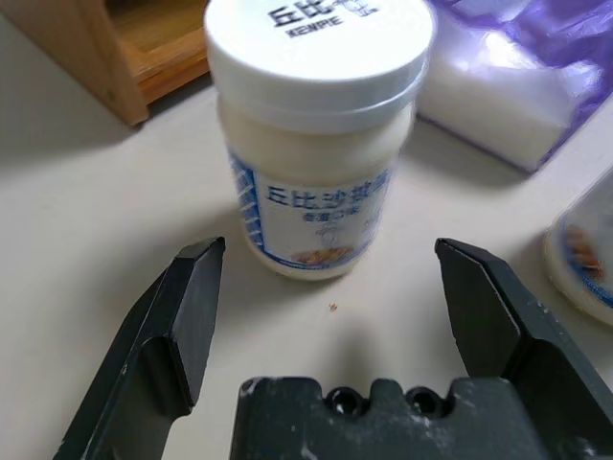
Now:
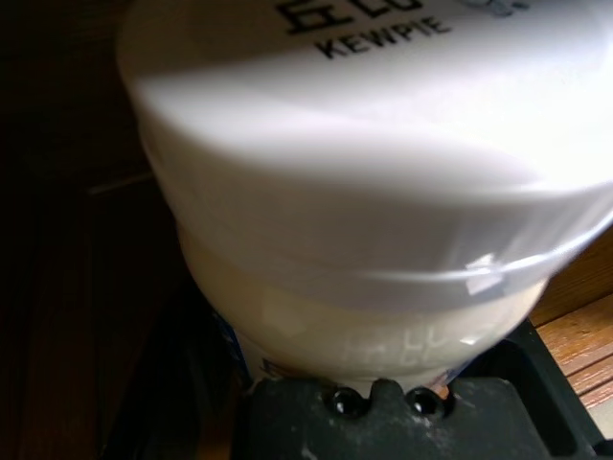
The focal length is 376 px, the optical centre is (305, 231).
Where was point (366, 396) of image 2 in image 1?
on the gripper
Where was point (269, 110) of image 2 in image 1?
out of view
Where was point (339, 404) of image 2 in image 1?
on the gripper
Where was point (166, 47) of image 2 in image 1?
out of view
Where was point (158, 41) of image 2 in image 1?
out of view
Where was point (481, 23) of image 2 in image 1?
out of view
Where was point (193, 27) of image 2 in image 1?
out of view
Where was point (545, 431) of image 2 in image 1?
on the gripper
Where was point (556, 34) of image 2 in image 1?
out of view
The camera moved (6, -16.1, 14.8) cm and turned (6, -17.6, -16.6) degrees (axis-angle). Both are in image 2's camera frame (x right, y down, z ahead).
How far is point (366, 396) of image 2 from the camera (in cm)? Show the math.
In image 1: it moves with the camera, so can't triangulate
Estimated depth ~ 6.4 cm
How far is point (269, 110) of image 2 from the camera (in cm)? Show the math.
In image 1: out of view, so can't triangulate
Estimated depth ~ 4.9 cm
